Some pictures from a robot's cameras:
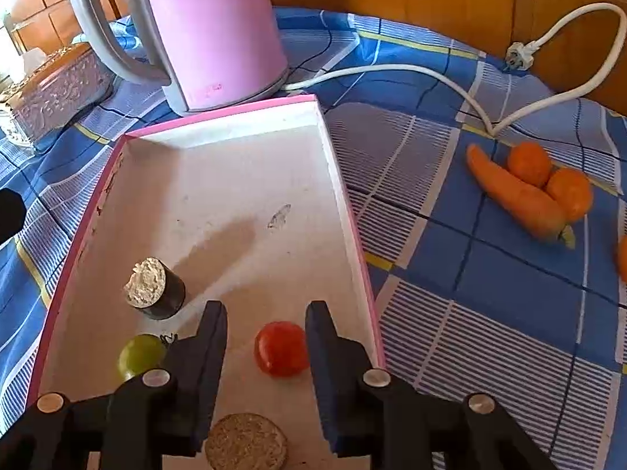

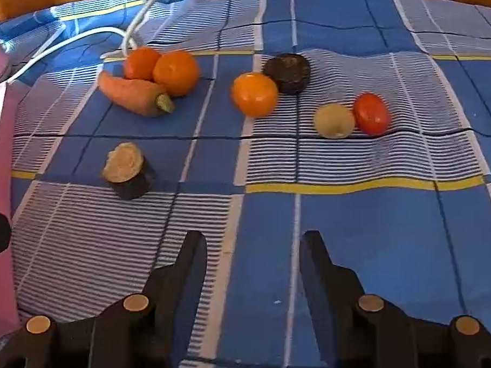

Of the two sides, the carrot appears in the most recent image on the left.
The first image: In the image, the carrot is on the right.
